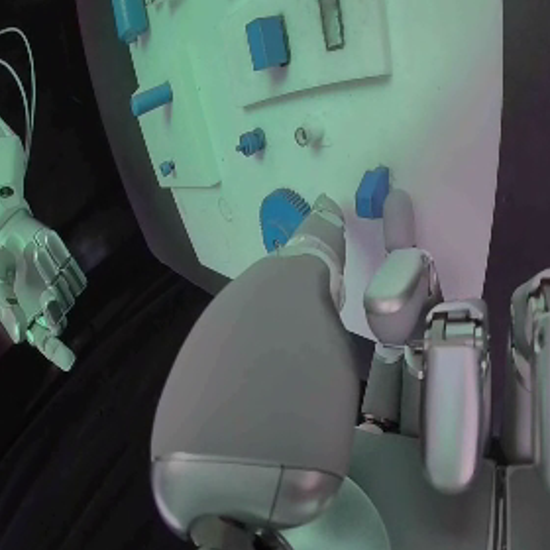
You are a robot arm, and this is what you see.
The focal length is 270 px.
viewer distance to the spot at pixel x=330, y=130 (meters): 0.150
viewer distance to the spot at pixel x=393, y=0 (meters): 0.087
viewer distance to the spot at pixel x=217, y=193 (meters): 0.283
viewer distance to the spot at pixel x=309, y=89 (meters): 0.147
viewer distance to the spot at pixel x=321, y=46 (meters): 0.120
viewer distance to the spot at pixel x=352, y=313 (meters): 0.216
